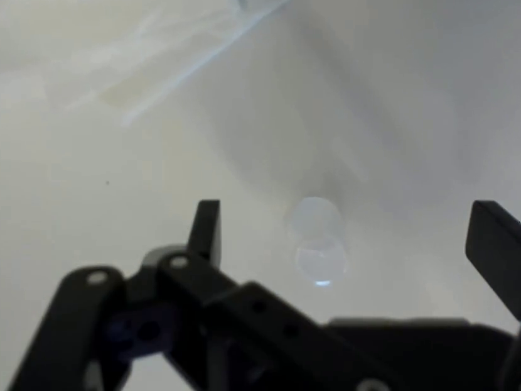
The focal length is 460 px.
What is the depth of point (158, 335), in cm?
11.6
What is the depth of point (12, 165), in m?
0.195
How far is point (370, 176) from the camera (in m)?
0.191
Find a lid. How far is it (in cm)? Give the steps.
Position in the image: (317, 241)
Edges: (294, 243), (342, 238)
Size in pixels = √((342 - 294)² + (243 - 238)²) = 48 px
True size ≈ 2.1 cm
Depth = focal length × true size / size in pixels = 460 × 2.1 / 48 = 20.1 cm
